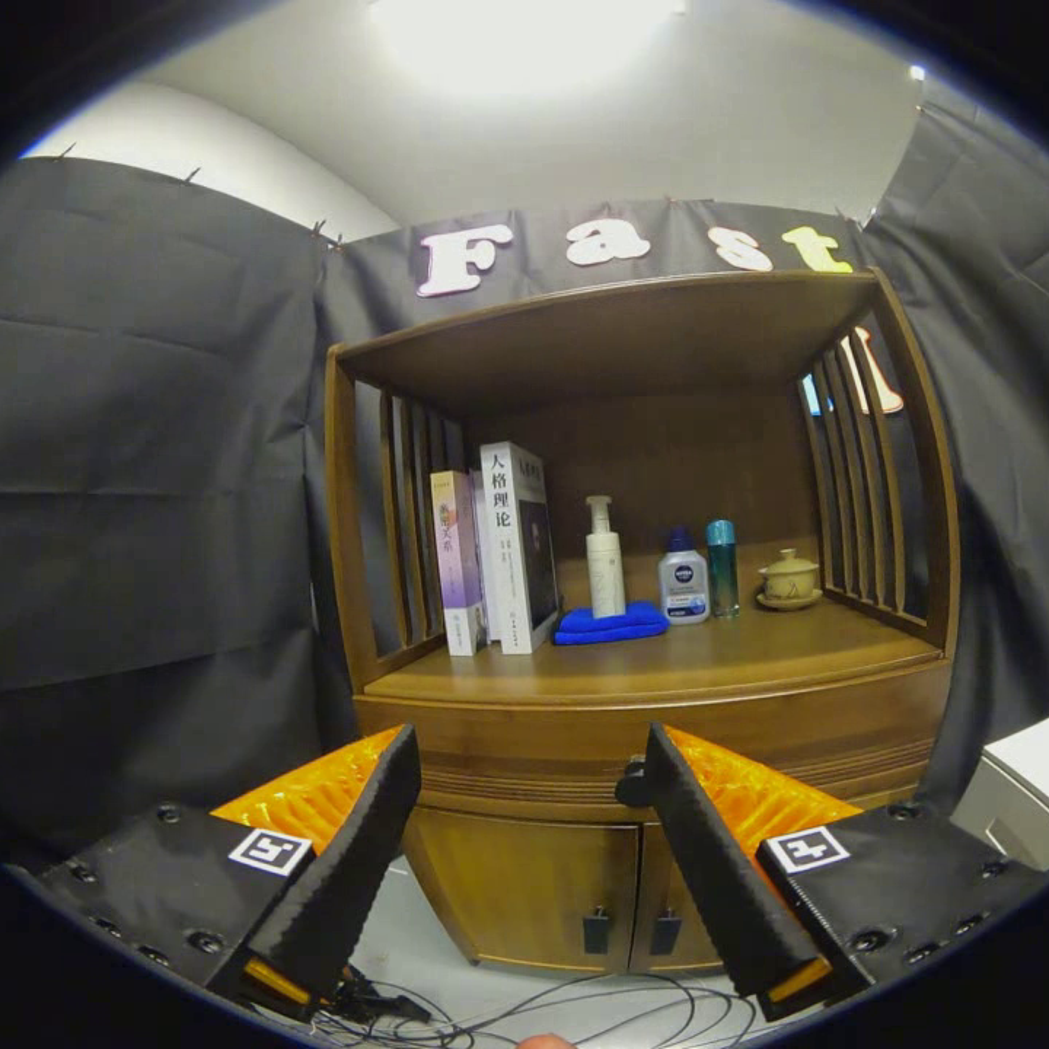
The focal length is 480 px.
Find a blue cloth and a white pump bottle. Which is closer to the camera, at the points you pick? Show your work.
Blue cloth: pixel (637, 624), depth ≈ 54.8 cm
White pump bottle: pixel (605, 544), depth ≈ 61.0 cm
Depths: 54.8 < 61.0
Closer to the camera: blue cloth
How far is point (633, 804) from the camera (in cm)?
32.5
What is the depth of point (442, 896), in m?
0.40
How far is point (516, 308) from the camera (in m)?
0.39
